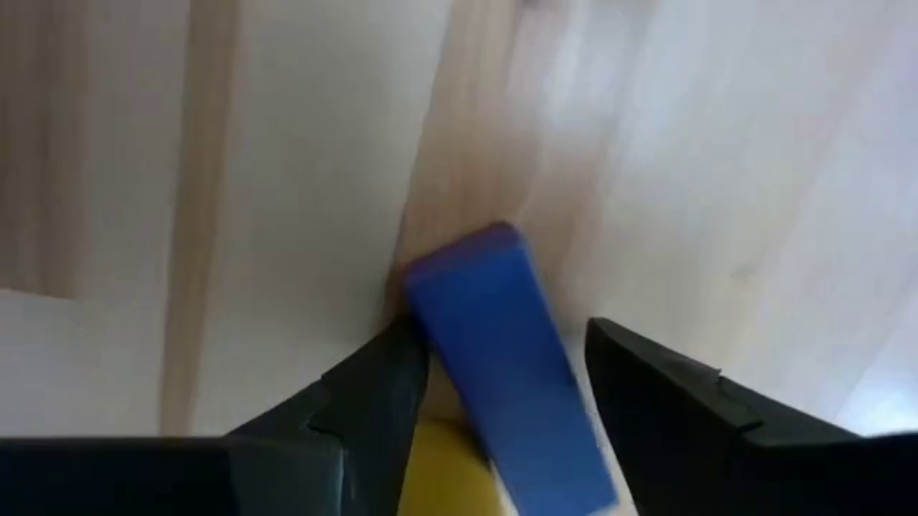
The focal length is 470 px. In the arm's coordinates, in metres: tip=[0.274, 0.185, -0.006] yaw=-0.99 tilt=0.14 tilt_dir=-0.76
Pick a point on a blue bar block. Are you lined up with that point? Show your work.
Blue bar block: pixel (476, 298)
Where the gripper would land: (511, 339)
Offset right in the image ≈ -0.011 m
Offset up in the image ≈ 0.019 m
Image right, in the arm's axes = (cos(yaw), sin(yaw)) = (cos(-0.99), sin(-0.99)) = (0.549, -0.836)
Image up, in the arm's axes = (-sin(yaw), cos(yaw)) = (0.836, 0.549)
Move = offset right × image right + offset up × image up = -0.011 × (0.549, -0.836) + 0.019 × (0.836, 0.549) = (0.010, 0.020) m
New position = tip + move = (0.274, 0.185) + (0.010, 0.020) = (0.284, 0.205) m
Length of the move = √(0.010² + 0.020²) = 0.022 m
Lined up (within 0.02 m)? 0.022 ≥ 0.02, so no
